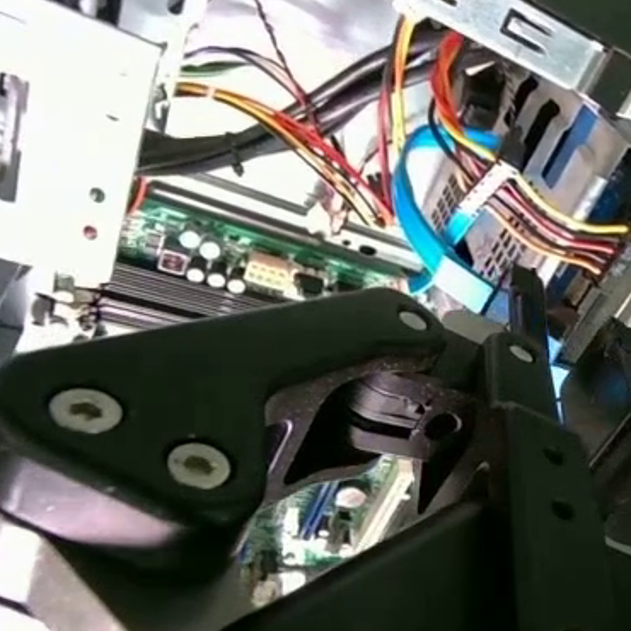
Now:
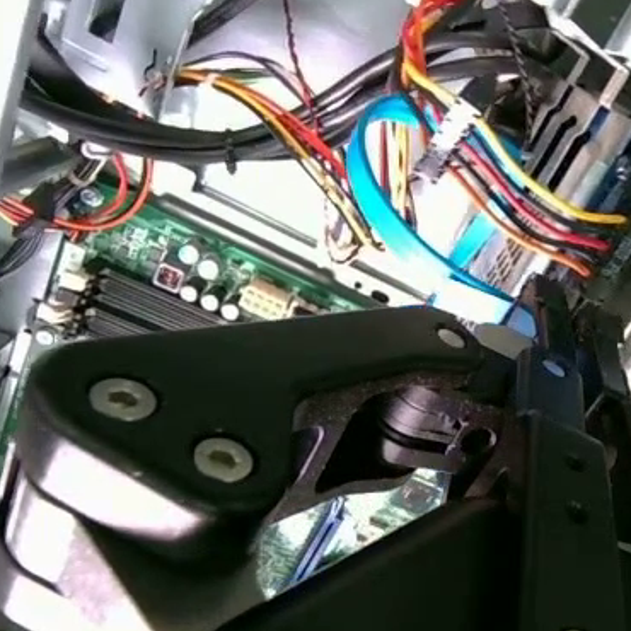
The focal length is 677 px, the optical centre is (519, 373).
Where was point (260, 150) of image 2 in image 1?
[262, 149]
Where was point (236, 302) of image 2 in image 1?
[240, 277]
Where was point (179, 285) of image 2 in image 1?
[185, 268]
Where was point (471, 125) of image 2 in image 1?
[508, 177]
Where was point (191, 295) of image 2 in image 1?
[198, 276]
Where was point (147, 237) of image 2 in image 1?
[144, 226]
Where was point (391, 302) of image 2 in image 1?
[377, 255]
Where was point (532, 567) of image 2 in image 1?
on the gripper
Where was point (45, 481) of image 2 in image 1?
on the gripper
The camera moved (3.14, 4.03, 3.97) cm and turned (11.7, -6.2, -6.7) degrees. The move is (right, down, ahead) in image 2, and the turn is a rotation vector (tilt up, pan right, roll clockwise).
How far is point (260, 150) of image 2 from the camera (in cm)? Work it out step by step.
Same point in image 1: (262, 149)
Lens distortion: small
Corrected for the turn = (262, 149) rotated by (-11.7, 6.2, 6.7) degrees = (370, 277)
Disparity in y = 277 - 150 = 127 px
Pixels from centre = 277 - 373 = -96 px
Depth = (focal length * move down - pixels from centre * move ahead) / disparity = (677 * 4.03 - (-96) * 3.97) / 127 = (2728.31 - (-381.12)) / 127 = 3109.43 / 127 = 24.5 cm
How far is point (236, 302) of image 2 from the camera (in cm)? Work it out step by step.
Same point in image 1: (240, 277)
Lens distortion: small
Corrected for the turn = (240, 277) rotated by (-11.7, 6.2, 6.7) degrees = (330, 391)
Disparity in x = 330 - 236 = 94 px
Pixels from centre = 330 - 519 = -189 px
Depth = (focal length * move right - pixels from centre * move ahead) / disparity = (677 * 3.14 - (-189) * 3.97) / 94 = (2125.78 - (-750.33)) / 94 = 2876.11 / 94 = 30.6 cm
